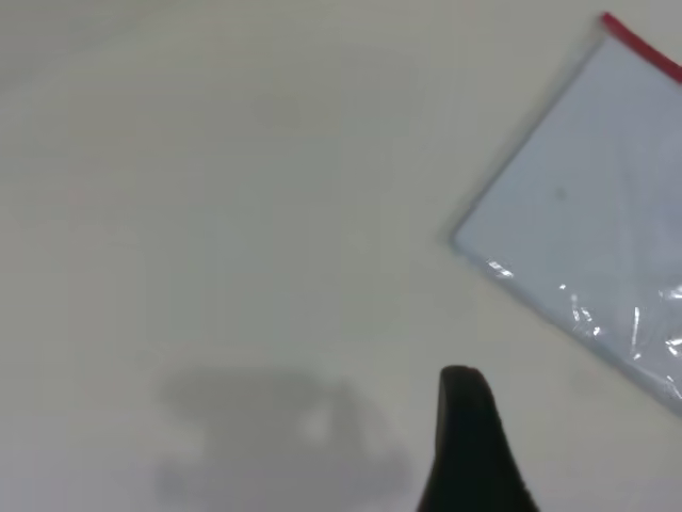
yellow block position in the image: not in the image
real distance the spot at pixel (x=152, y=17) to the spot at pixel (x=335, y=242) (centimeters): 22.9
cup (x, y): cup not found
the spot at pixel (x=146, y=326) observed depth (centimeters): 45.7
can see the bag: yep
